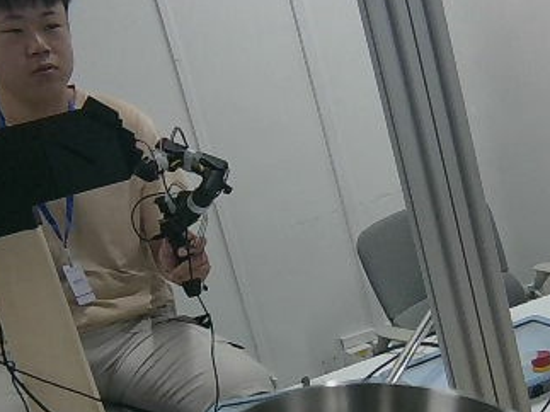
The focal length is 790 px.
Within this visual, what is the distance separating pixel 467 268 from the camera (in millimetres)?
664

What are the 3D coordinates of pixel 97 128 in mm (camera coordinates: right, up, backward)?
(-263, 114, -1206)

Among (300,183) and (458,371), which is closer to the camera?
(458,371)

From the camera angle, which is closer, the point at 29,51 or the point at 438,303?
the point at 438,303

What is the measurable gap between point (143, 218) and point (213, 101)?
0.95 metres

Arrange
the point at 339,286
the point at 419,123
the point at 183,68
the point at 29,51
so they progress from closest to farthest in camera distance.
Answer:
the point at 419,123 < the point at 29,51 < the point at 183,68 < the point at 339,286

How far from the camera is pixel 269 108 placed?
8.714 feet

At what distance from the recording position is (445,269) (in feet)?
2.17

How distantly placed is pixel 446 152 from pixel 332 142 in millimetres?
2064

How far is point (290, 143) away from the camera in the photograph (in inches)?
105.49

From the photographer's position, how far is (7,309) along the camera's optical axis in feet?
3.89

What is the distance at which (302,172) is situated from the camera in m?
2.69

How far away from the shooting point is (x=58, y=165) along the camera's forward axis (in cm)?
119.4

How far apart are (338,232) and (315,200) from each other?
13.8 cm

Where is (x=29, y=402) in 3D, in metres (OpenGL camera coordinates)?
(-0.371, -0.298, -1.191)

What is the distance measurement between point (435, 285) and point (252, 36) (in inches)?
81.65

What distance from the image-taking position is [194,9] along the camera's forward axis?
101.58 inches

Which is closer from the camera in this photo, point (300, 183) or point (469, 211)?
point (469, 211)

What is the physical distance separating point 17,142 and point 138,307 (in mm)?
590

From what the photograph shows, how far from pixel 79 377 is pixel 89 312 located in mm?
442

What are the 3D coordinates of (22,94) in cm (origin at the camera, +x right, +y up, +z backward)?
(-51.5, 22.6, -167.3)

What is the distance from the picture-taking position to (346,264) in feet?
9.01

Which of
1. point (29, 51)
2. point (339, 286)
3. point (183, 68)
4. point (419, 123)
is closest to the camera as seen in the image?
point (419, 123)
